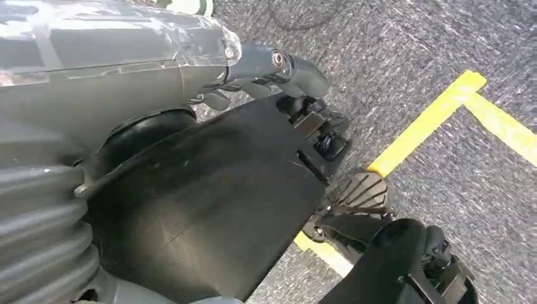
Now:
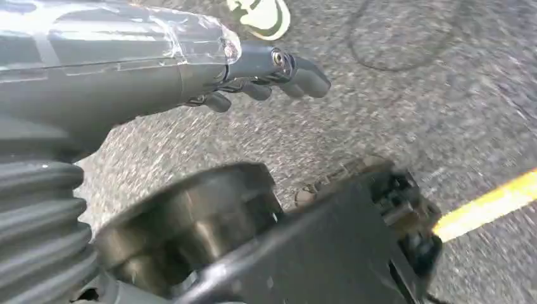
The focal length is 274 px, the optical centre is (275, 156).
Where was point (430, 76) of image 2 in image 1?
[346, 28]
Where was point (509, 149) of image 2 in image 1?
[422, 79]
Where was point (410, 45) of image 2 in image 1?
[324, 4]
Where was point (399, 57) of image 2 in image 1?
[316, 17]
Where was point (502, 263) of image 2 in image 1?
[436, 175]
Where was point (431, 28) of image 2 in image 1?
out of view
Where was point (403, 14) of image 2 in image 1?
out of view
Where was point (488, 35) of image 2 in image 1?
out of view
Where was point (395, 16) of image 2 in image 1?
out of view
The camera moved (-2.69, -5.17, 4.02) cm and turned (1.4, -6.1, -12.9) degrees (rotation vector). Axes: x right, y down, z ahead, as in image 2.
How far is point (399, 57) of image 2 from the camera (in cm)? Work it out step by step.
In image 1: (316, 17)
Lens distortion: small
Without the rotation = (316, 17) rotated by (-1.4, 6.1, 12.9) degrees = (376, 38)
Shift in x = 376 − 399 = -23 px
Pixels from centre = 376 − 275 = 101 px
Depth = (focal length × move right − pixels from centre × move ahead) / shift = (274 × (-2.69) − 101 × 4.02) / (-23) = (-737.06 − 406.02) / (-23) = -1143.08 / (-23) = 49.7 cm
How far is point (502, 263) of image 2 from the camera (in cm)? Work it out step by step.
In image 1: (436, 175)
Lens distortion: small
Without the rotation = (436, 175) rotated by (-1.4, 6.1, 12.9) degrees = (468, 225)
Shift in y = 225 − 263 = -38 px
Pixels from centre = 225 − 156 = 69 px
Depth = (focal length × move down − pixels from centre × move ahead) / shift = (274 × (-5.17) − 69 × 4.02) / (-38) = (-1416.58 − 277.38) / (-38) = -1693.96 / (-38) = 44.6 cm
